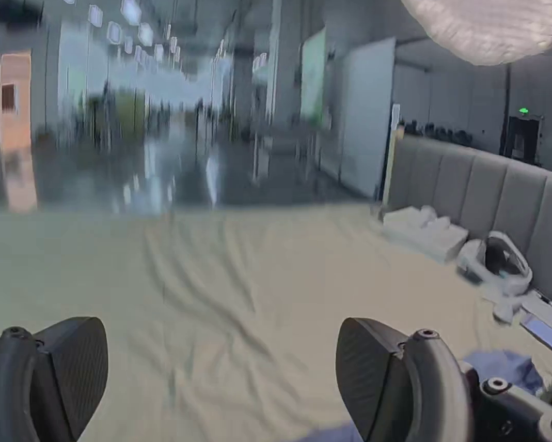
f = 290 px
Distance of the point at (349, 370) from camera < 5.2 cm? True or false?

False.

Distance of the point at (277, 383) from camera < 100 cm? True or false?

True.

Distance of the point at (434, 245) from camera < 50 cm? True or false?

False.

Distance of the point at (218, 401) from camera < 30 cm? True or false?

False.

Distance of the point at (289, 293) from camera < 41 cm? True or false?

False.

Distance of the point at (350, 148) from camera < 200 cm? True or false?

False.

